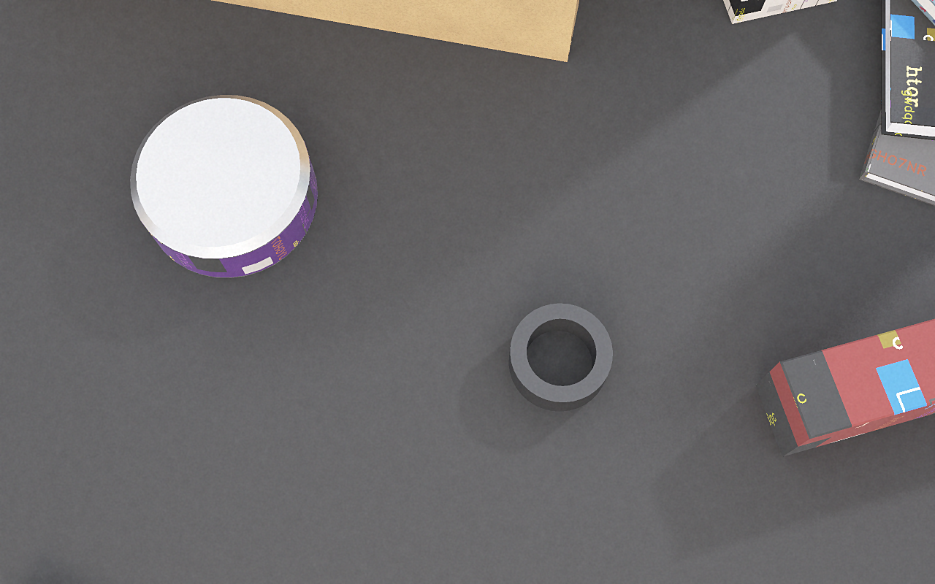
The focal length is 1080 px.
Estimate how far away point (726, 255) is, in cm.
52.9
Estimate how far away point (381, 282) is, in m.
0.525
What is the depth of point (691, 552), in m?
0.483
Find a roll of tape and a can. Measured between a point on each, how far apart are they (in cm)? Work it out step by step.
Roll of tape: pixel (573, 325), depth ≈ 50.4 cm
Can: pixel (224, 185), depth ≈ 50.4 cm
Offset in the image plane ≈ 17.5 cm
Depth offset = 50.4 - 50.4 = 0.0 cm
Total distance = sqrt(offset in the image plane^2 + depth offset^2) = sqrt(17.5^2 + 0.0^2) = 17.5 cm
